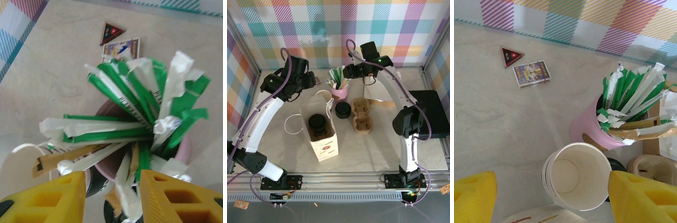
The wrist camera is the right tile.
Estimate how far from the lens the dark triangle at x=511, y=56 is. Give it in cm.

48.1

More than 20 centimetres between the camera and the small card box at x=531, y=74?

yes

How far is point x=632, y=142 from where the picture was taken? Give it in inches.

10.3

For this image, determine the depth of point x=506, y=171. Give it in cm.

38.4

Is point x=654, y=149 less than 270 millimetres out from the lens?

no

